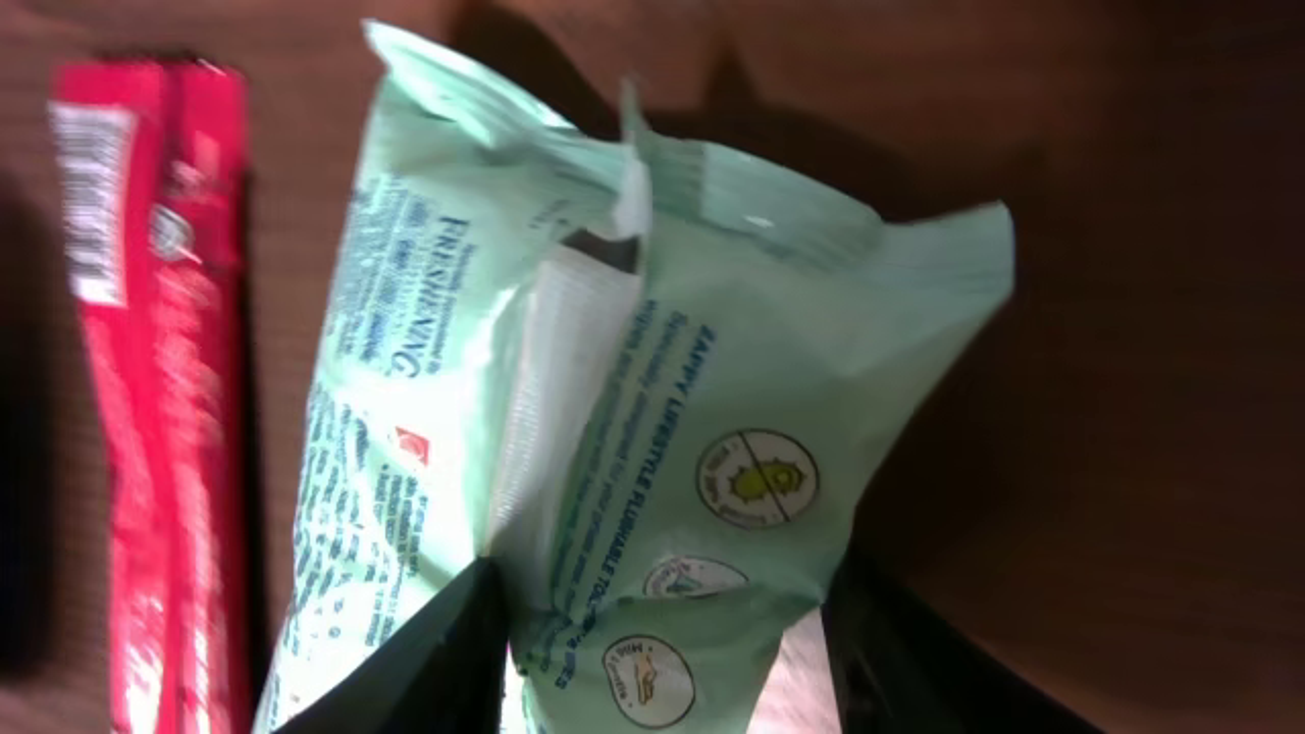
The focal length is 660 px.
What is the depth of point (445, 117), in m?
0.089
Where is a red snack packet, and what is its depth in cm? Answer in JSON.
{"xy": [147, 115], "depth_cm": 10.9}
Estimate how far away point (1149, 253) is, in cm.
8.0
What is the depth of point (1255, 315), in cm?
7.8
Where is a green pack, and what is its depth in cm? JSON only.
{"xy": [645, 337], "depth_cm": 7.6}
